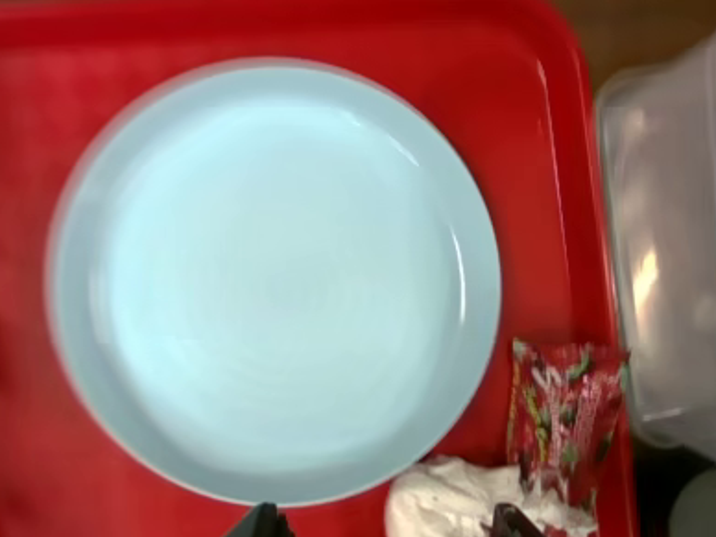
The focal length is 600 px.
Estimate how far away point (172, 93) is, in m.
0.24
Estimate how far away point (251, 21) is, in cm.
25.4
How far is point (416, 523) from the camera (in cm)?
26.5
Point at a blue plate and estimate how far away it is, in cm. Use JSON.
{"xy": [275, 275], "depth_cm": 26.8}
